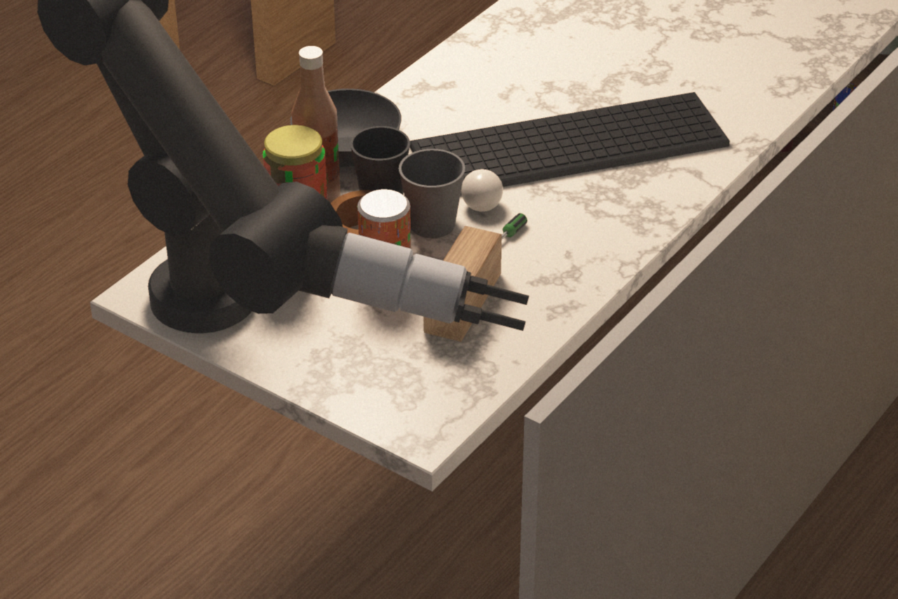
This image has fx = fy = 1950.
viewer distance to pixel x=682, y=105 (meters) = 2.81
depth offset the ball at x=482, y=190 relative to pixel x=175, y=66 (meters) = 0.39
the cup at x=432, y=190 depth (meters) = 2.53
depth to the keyboard at x=585, y=139 (meters) = 2.75
spatial distance the keyboard at x=585, y=139 to pixel x=464, y=230 (meters) = 0.33
measured depth of pixel x=525, y=291 (meters) = 2.51
